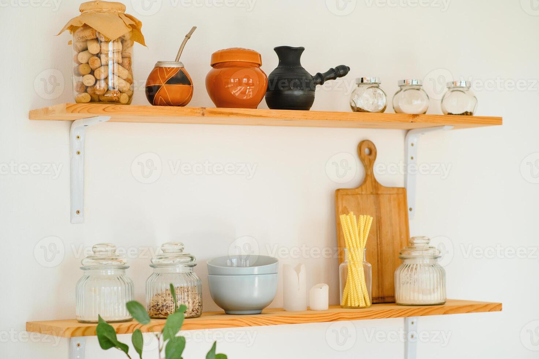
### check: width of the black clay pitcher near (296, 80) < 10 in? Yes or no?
Yes

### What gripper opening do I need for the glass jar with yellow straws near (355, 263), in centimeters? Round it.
Something like 7 cm.

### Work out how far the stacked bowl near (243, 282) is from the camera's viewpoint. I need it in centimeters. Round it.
Roughly 182 cm.

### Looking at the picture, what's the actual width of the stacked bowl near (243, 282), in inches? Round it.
Something like 5 in.

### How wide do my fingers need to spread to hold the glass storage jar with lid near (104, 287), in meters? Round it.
roughly 0.12 m

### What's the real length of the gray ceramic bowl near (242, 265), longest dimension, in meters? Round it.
Around 0.15 m, longest side.

